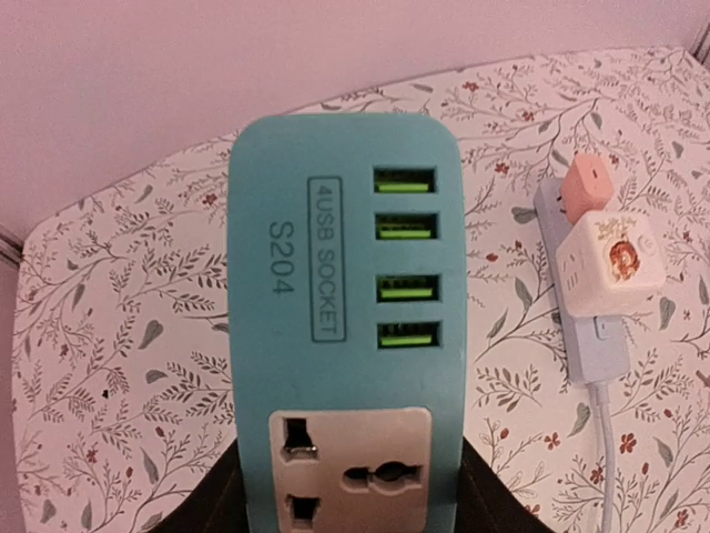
Need the farther of the surface at <232, 28> and the surface at <581, 347> from the camera.

The surface at <232, 28>

Is the surface at <630, 68> or the surface at <56, 458> the nearer one?

The surface at <56, 458>

Estimate the distance from the camera to the surface at <666, 163>. (in meters)

About 0.319 m

Is the separation between the surface at <602, 502> and the camera under 0.49 m? (Y/N)

Y

Camera distance of the surface at <304, 17> (meters)?

About 0.312 m

How far from the surface at <581, 347> is the surface at <304, 17> (meters)?

About 0.371 m

